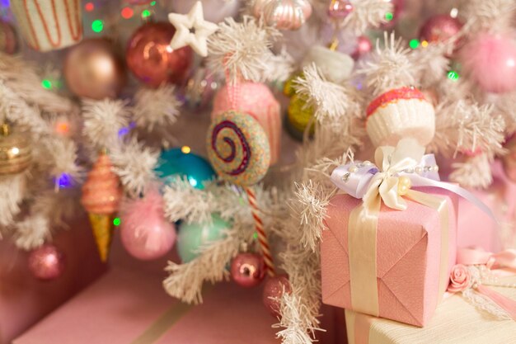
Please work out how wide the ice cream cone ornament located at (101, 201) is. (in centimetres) 3.9 centimetres
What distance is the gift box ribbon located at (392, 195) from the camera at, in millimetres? 644 millimetres
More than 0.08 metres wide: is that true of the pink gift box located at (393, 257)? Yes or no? yes
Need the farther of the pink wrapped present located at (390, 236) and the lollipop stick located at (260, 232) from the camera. the lollipop stick
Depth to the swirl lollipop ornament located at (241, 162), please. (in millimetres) 729 millimetres
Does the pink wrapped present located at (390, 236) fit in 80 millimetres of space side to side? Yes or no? no
